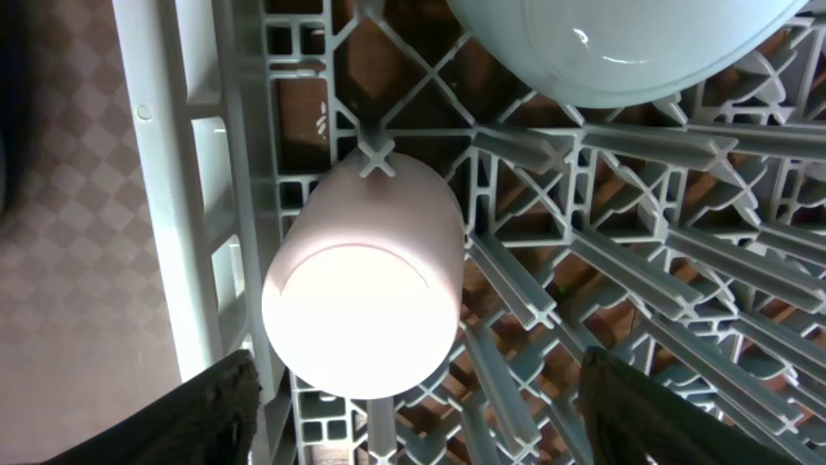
<question>Would the gripper have to move left or right to meet the light blue cup?</question>
<answer>right</answer>
<question>Which direction along the image's vertical axis must the gripper shift to point at the light blue cup?</question>
<answer>up</answer>
<question>How much approach distance remains between the fingertips and the light blue cup (inches)?</question>
<answer>2.4</answer>
